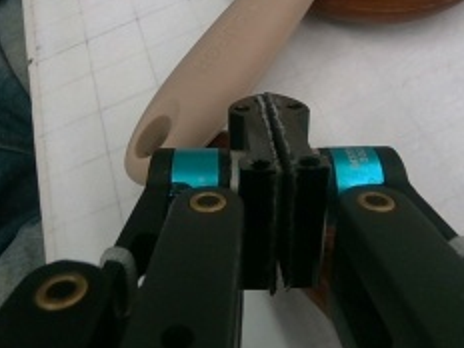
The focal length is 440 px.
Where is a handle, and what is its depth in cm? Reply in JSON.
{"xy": [215, 77], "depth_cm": 12.0}
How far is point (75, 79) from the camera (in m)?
0.177
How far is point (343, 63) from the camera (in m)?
0.150
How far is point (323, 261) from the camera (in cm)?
8.1
